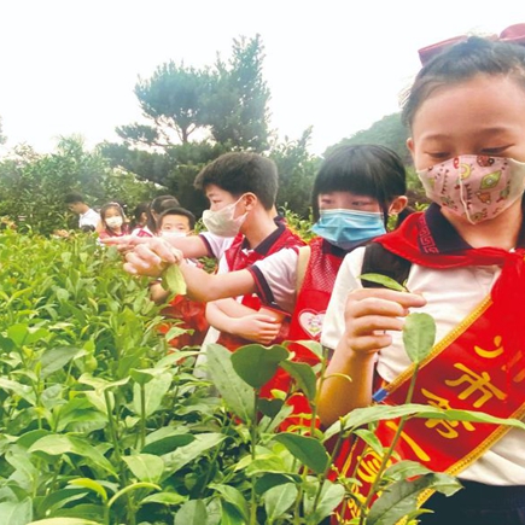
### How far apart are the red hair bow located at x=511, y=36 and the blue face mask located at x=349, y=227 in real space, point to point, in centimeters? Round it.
Looks like 47cm.

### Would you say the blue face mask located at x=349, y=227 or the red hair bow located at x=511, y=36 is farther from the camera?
the blue face mask

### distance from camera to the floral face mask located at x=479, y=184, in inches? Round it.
38in.

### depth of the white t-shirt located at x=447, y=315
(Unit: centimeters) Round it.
Roughly 97cm.

